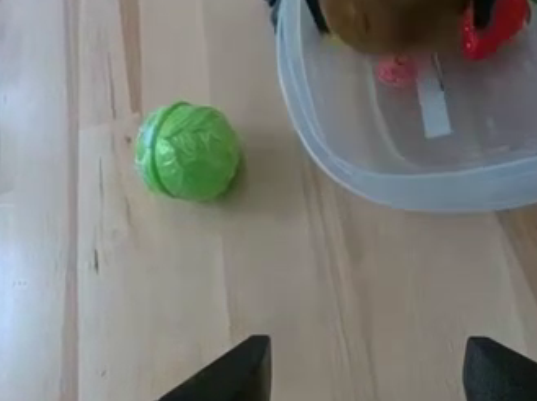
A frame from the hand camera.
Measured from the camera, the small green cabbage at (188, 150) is 25.0 cm away.
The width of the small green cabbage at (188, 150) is 5.2 cm.
